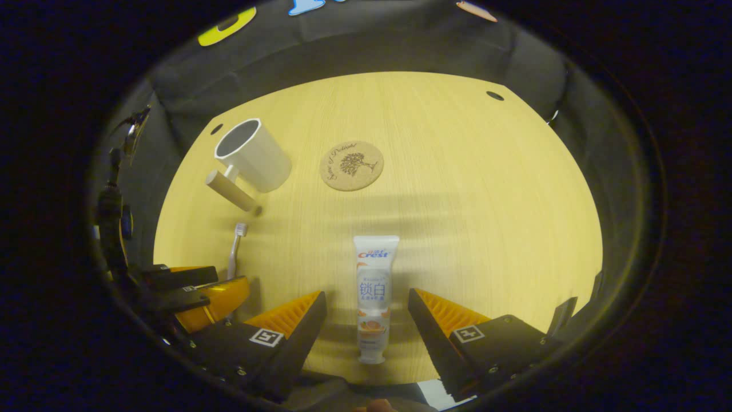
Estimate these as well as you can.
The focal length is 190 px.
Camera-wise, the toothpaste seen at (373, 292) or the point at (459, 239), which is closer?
The toothpaste seen at (373, 292).
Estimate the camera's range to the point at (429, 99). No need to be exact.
315mm.
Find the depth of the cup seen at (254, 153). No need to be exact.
185mm.
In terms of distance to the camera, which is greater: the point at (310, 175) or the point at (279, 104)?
The point at (279, 104).
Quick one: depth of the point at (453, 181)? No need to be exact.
225mm.
